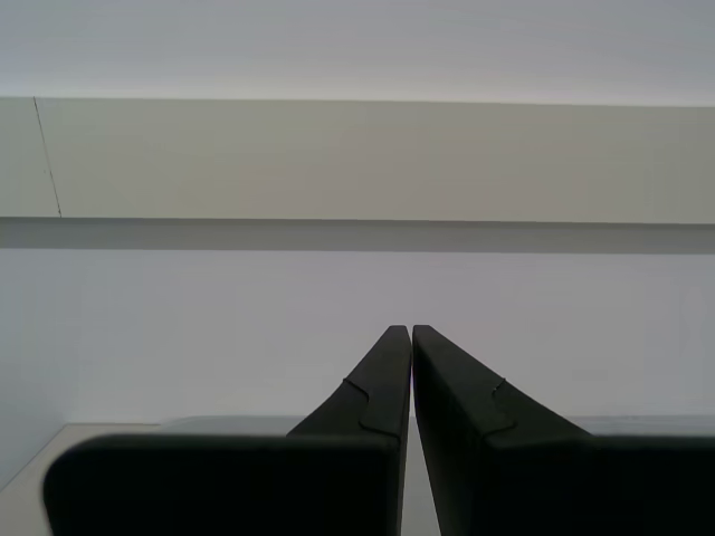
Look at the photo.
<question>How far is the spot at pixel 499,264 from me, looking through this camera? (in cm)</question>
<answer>about 50.1 centimeters</answer>
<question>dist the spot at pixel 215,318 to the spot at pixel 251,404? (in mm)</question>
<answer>about 127 millimeters</answer>
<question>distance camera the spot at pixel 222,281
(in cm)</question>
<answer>about 51.0 centimeters</answer>
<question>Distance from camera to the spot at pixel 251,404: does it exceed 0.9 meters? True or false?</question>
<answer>false</answer>
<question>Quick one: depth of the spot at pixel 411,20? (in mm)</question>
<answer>about 413 millimeters</answer>
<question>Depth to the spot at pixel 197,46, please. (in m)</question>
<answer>about 0.420 meters</answer>
